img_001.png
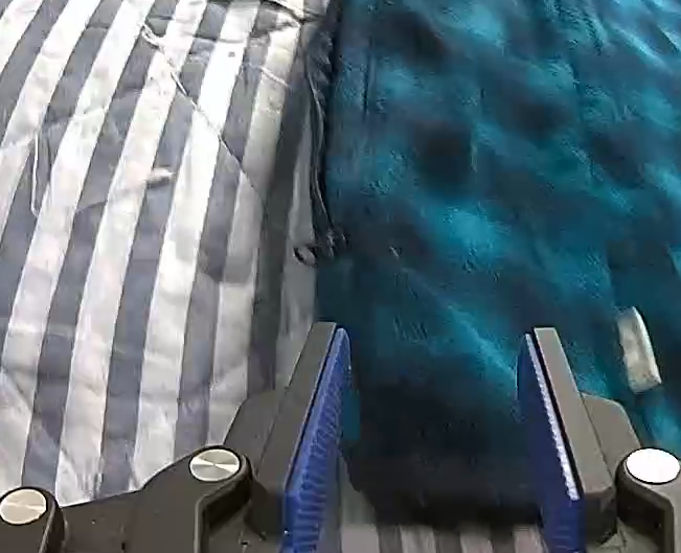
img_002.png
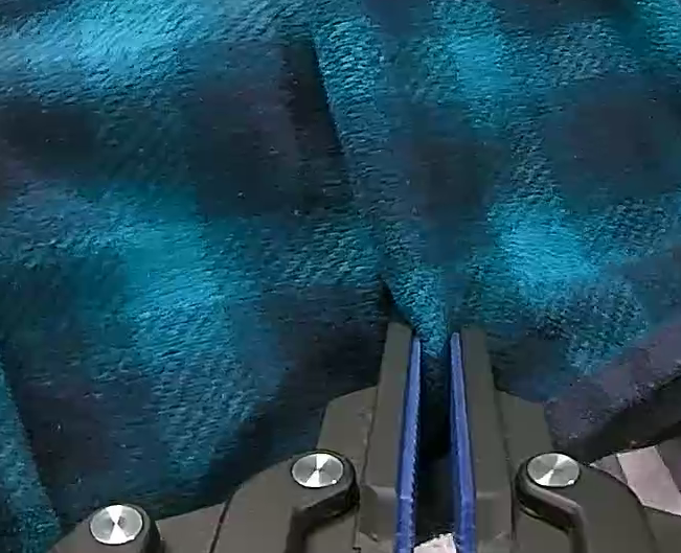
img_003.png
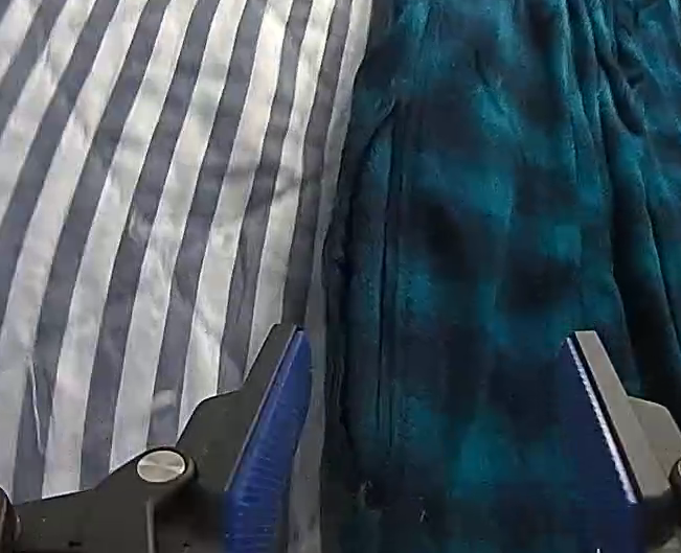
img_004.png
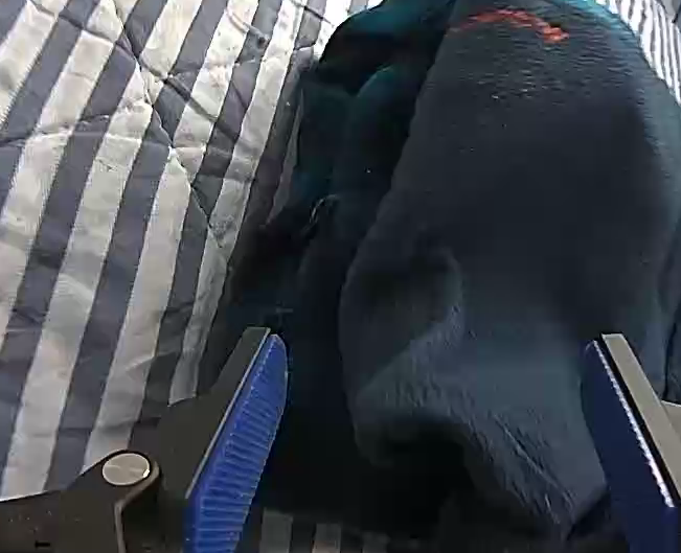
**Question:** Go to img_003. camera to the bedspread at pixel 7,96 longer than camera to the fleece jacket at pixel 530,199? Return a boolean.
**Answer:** False

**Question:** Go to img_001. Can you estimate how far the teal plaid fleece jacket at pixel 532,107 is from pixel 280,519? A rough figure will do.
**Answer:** 238 mm

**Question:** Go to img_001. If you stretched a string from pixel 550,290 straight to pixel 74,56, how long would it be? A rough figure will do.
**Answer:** 201 mm

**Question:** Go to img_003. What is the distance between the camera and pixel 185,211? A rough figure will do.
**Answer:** 245 mm

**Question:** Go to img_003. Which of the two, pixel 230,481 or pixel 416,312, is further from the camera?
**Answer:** Pixel 416,312

